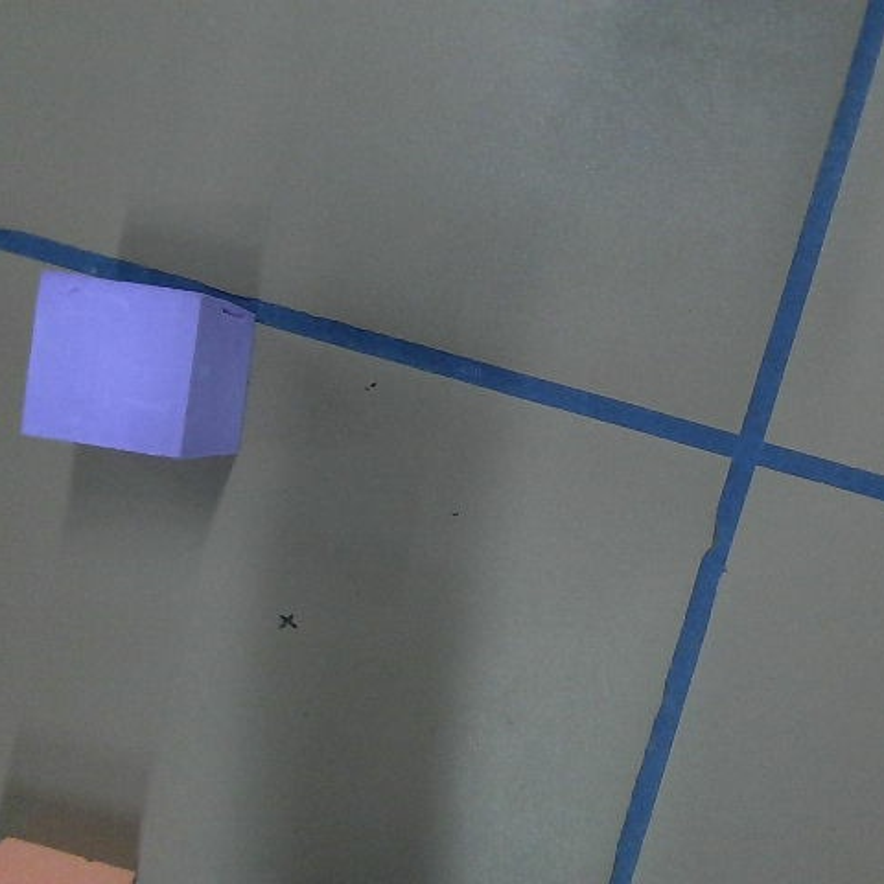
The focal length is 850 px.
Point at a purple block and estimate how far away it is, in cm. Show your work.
Position in the image: (139, 367)
Edge pixels: (33, 352), (246, 384)
Size in pixels = sqrt((246 - 33)^2 + (384 - 352)^2) = 215 px
Physical size: about 7.8 cm
Depth = focal length * physical size / size in pixels = 850 * 7.8 / 215 = 30.8 cm
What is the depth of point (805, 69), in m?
0.350
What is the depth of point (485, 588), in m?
0.359
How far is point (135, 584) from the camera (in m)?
0.364
